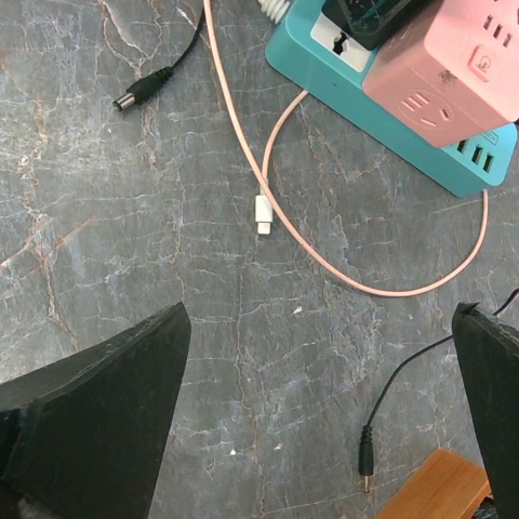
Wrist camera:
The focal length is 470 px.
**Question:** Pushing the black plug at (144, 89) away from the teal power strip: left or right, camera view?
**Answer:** Left

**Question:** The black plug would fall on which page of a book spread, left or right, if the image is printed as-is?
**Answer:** Left

